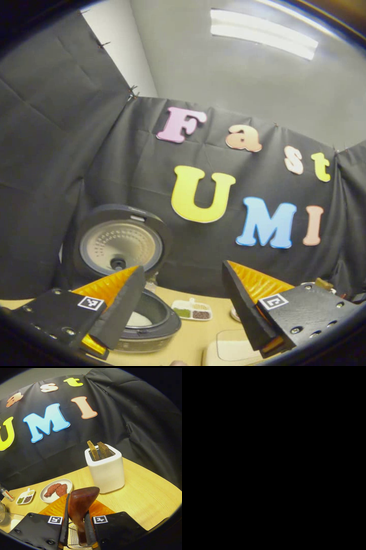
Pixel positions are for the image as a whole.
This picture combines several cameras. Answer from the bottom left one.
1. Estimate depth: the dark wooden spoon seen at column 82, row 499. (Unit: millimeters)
68 millimeters from the camera.
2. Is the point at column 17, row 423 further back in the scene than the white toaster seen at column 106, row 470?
Yes.
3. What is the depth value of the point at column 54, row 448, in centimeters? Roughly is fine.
It's 58 centimeters away.
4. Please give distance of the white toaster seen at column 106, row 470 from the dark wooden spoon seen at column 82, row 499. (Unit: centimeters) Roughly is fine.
Approximately 20 centimeters.
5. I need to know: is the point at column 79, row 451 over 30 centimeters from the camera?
Yes.
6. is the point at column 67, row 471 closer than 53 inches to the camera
Yes.
